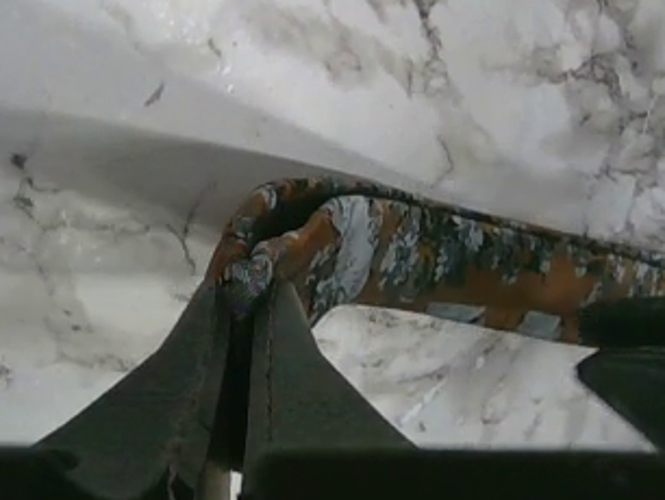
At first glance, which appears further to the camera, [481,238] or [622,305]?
[481,238]

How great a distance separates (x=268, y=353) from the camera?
0.11 meters

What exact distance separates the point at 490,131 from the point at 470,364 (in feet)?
0.36

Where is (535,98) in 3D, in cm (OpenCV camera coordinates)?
(7.5, -5.6, 31.5)

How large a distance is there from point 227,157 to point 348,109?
44mm

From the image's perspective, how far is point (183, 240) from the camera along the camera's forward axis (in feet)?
0.74

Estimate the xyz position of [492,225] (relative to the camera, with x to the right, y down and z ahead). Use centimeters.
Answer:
(5.7, -0.9, 31.1)

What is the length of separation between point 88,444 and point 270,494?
0.163 feet

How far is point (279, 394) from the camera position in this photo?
3.70 inches

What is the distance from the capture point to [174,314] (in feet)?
0.76

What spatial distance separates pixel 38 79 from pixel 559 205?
0.24m

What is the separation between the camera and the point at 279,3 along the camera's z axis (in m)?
0.21

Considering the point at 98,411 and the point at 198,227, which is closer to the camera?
the point at 98,411

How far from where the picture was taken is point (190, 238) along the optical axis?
22.5 cm

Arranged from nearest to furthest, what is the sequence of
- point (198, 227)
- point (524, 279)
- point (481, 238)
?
1. point (198, 227)
2. point (481, 238)
3. point (524, 279)

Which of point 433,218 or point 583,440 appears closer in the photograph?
point 433,218

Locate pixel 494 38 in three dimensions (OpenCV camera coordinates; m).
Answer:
(0.054, -0.071, 0.282)

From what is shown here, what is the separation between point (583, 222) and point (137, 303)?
9.05 inches

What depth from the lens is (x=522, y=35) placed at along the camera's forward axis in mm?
293

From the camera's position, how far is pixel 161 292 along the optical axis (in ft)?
0.74

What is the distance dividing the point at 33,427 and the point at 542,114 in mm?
211

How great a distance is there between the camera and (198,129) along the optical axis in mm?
212

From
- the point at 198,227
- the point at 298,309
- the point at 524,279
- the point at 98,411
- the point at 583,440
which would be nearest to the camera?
the point at 98,411
